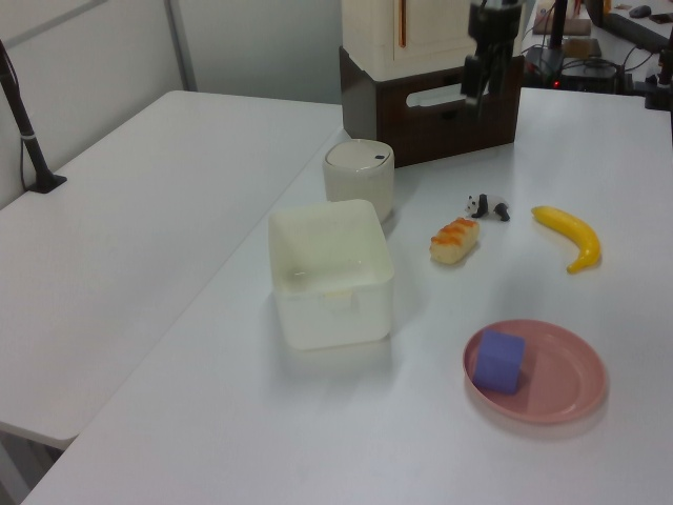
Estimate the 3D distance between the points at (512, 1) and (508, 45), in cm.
14.6
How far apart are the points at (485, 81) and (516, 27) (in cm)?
8.6
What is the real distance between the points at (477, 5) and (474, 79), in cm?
10.6
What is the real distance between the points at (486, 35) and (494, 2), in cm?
5.1
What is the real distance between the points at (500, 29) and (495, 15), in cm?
2.3
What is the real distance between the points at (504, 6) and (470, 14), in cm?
5.2
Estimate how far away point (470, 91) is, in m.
0.96
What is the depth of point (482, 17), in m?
0.92
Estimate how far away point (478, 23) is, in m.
0.93
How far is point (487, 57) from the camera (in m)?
0.95
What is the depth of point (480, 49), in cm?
95.3
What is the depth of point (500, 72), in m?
1.04
